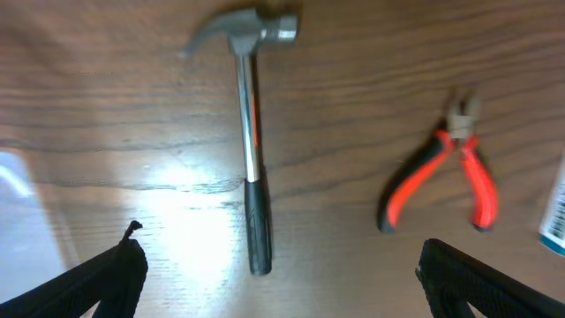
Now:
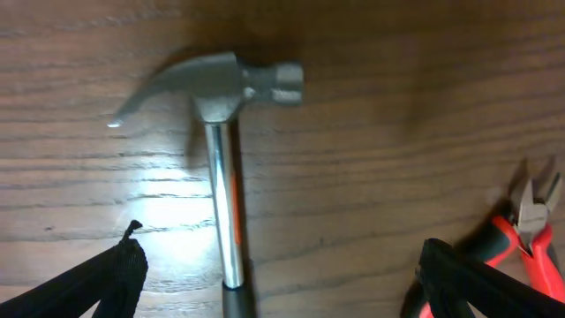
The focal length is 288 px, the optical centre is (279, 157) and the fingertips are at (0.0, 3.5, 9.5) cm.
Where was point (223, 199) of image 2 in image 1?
[246, 116]
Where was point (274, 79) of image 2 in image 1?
[278, 24]
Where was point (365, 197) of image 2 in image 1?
[343, 114]
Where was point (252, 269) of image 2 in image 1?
[265, 174]
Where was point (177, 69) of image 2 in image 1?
[220, 20]
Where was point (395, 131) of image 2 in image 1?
[361, 65]
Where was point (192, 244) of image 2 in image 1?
[223, 153]
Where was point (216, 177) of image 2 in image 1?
[242, 98]
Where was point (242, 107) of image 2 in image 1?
[259, 44]
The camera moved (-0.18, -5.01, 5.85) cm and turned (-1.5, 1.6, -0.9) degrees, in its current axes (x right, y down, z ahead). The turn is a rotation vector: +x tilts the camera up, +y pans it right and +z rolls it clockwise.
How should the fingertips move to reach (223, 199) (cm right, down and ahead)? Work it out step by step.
In image 1: (246, 116)
Lens distortion: small
Without the rotation = (246, 116) rotated by (1.5, -1.6, 0.9) degrees = (238, 108)
Shift in y = 108 − 199 = -91 px
Pixels from centre = 108 − 157 = -49 px
Depth = (focal length × move down − pixels from centre × move ahead) / shift = (288 × (-5.01) − (-49) × 5.85) / (-91) = (-1442.88 − (-286.65)) / (-91) = -1156.23 / (-91) = 12.7 cm
Right of the camera = (x − centre x) × depth / focal length = (223 − 279) × 12.7 / 288 = -2.5 cm
Down from the camera = (y − centre y) × depth / focal length = (199 − 157) × 12.7 / 288 = 1.9 cm
From the fingertips = (right, down, depth) − fingertips = (-2.5, 1.9, 12.7) − (0.0, 3.5, 9.5) = (-2.5, -1.6, 3.2) cm
Between the fingers? no
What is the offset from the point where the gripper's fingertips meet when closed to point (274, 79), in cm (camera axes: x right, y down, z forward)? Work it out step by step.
In image 1: (278, 24)
Lens distortion: small
Without the rotation = (278, 24) rotated by (1.5, -1.6, 0.9) degrees = (272, 15)
Shift in y = 15 − 79 = -64 px
Pixels from centre = 15 − 157 = -142 px
Depth = (focal length × move down − pixels from centre × move ahead) / shift = (288 × (-5.01) − (-142) × 5.85) / (-64) = (-1442.88 − (-830.7)) / (-64) = -612.18 / (-64) = 9.6 cm
Right of the camera = (x − centre x) × depth / focal length = (274 − 279) × 9.6 / 288 = -0.2 cm
Down from the camera = (y − centre y) × depth / focal length = (79 − 157) × 9.6 / 288 = -2.6 cm
From the fingertips = (right, down, depth) − fingertips = (-0.2, -2.6, 9.6) − (0.0, 3.5, 9.5) = (-0.2, -6.1, 0.1) cm
Between the fingers? no
